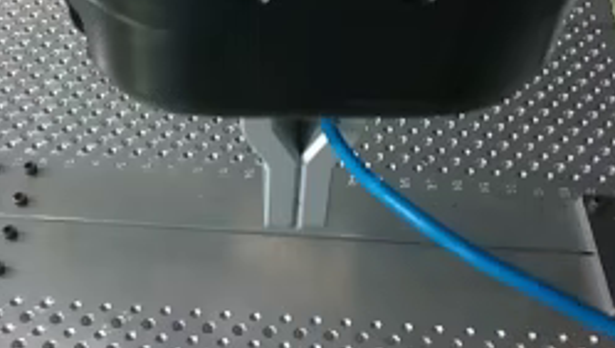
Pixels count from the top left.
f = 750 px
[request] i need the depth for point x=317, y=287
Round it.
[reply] 52 centimeters
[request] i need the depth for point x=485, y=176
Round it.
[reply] 59 centimeters
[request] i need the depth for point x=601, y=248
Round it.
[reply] 55 centimeters
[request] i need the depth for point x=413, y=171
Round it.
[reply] 59 centimeters
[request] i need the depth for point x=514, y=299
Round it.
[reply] 52 centimeters
